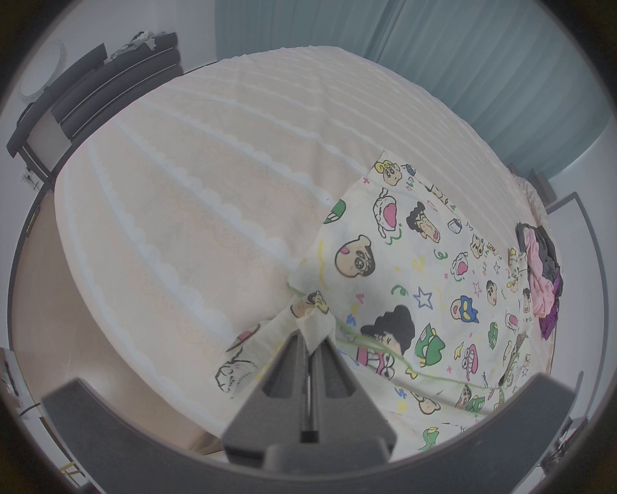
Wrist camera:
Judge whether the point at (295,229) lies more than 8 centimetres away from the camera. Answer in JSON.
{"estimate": true}
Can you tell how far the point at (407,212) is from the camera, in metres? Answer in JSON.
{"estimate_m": 0.184}
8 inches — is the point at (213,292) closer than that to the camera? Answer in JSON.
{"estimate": true}
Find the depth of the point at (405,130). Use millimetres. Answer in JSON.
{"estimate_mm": 278}
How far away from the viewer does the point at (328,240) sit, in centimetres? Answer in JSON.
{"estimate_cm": 15.0}
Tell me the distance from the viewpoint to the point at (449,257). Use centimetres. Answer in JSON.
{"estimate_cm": 17.9}
